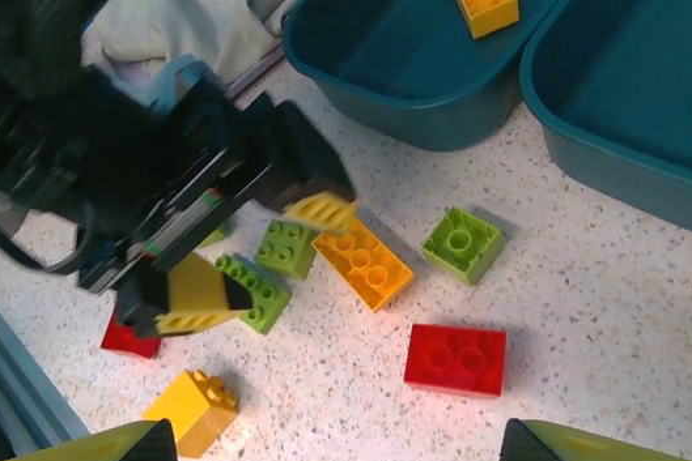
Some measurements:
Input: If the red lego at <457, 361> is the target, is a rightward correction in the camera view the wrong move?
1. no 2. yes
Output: 1
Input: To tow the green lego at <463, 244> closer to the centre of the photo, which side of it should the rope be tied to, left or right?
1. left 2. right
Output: 1
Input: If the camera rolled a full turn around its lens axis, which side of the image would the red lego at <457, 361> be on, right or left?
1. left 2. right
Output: 2
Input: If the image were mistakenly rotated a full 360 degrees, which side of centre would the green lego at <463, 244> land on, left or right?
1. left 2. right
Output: 2
